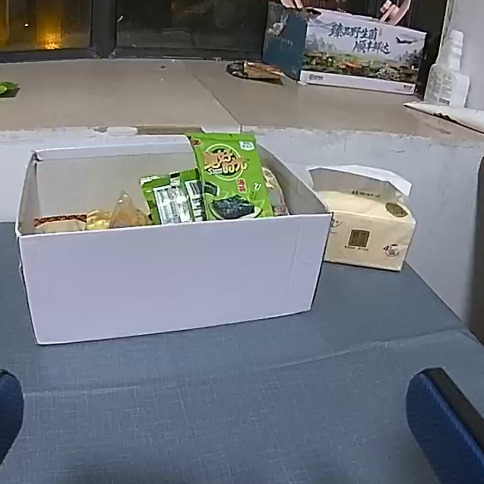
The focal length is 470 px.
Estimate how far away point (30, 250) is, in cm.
36.2
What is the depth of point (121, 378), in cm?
39.3
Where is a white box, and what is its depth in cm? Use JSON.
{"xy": [198, 274], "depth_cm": 42.4}
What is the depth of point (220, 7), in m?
1.047
